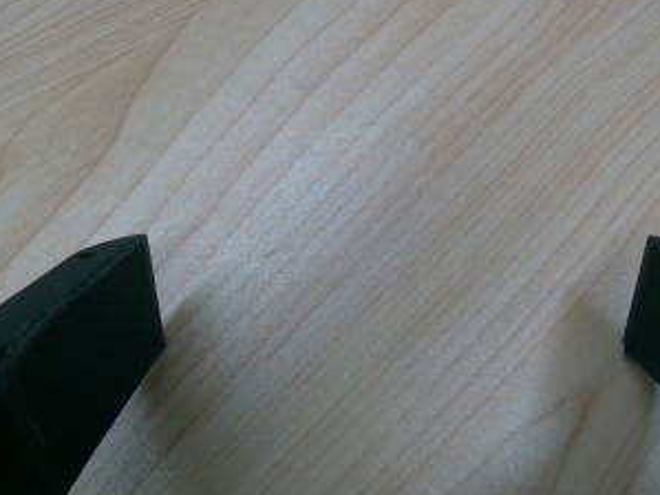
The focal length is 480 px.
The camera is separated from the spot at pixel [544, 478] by 8.3 cm.
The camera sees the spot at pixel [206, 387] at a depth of 9.2 cm.
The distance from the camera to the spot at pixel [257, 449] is 8.7 cm.
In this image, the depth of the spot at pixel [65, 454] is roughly 6.1 cm.
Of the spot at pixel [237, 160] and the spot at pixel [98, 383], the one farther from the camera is the spot at pixel [237, 160].
